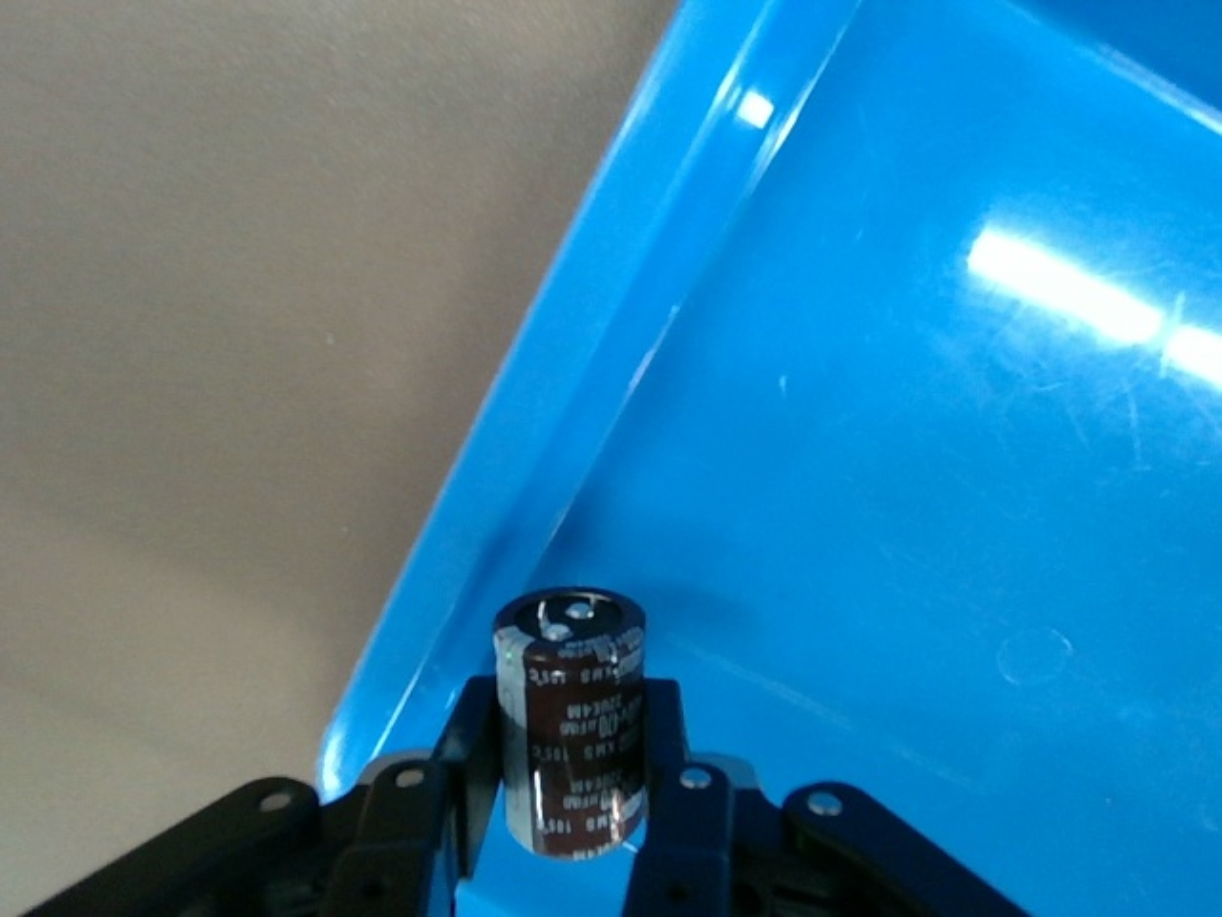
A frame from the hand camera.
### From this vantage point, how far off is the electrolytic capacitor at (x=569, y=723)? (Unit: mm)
approx. 138 millimetres

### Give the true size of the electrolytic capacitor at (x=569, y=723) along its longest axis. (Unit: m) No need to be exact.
approx. 0.05 metres

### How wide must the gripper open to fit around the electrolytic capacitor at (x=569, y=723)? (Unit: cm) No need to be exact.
approx. 3 centimetres

